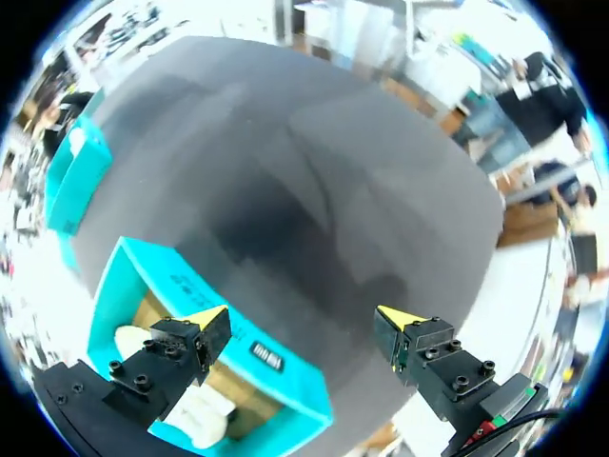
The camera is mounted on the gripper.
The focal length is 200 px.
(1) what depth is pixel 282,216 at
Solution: Around 13.7 in
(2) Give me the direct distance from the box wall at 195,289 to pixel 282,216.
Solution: Around 7.5 in
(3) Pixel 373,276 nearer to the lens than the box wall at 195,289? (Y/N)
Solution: N
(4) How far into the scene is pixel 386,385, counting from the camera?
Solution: Around 11.5 in
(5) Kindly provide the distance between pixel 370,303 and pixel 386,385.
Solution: Around 7.5 in
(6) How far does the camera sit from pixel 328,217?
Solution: Around 13.8 in
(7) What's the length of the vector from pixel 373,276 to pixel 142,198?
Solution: Around 20.4 in
